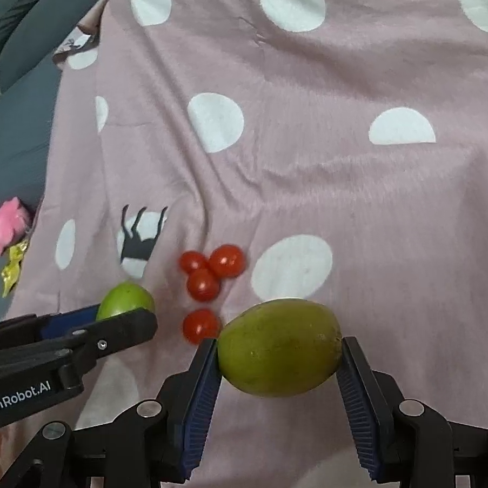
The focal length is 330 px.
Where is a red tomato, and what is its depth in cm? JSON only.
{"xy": [228, 258], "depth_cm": 27.0}
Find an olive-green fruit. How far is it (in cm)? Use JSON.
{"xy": [280, 348], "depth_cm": 10.2}
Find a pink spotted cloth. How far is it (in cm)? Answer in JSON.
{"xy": [373, 105], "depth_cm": 31.4}
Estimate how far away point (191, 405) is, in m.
0.080
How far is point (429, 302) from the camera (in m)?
0.199
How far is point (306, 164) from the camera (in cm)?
30.5
